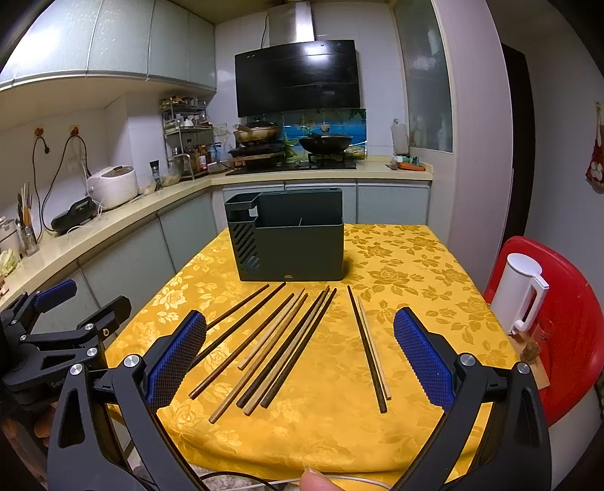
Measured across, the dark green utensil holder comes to 197mm.
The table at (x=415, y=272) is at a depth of 442mm.
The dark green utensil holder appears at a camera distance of 385mm.
